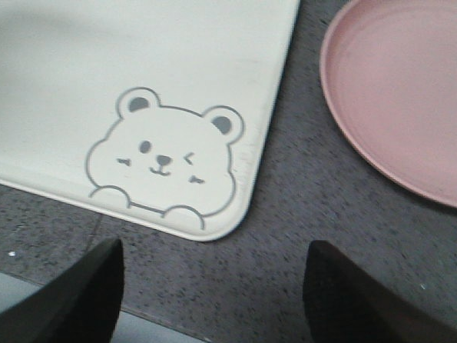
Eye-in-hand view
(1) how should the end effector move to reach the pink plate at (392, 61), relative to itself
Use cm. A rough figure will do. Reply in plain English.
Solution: 15 centimetres to the right, 4 centimetres up and 22 centimetres forward.
